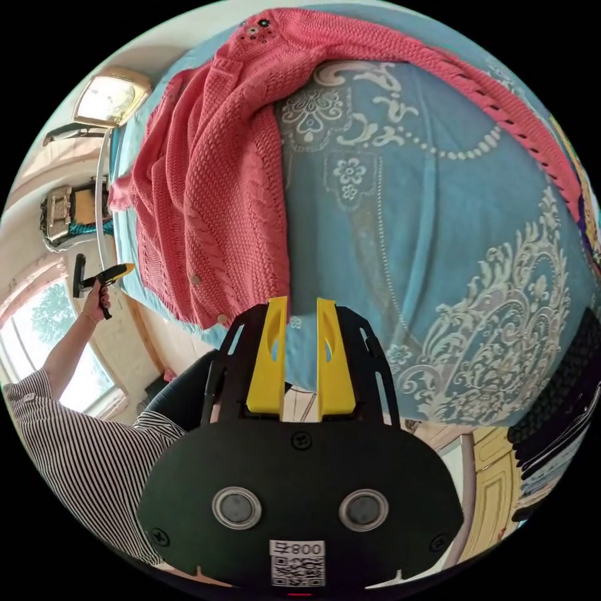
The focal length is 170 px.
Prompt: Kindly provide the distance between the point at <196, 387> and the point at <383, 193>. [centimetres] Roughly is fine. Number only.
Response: 57

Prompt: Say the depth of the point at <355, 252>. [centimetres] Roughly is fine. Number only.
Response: 19

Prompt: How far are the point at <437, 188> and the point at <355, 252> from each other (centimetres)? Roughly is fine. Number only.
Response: 12

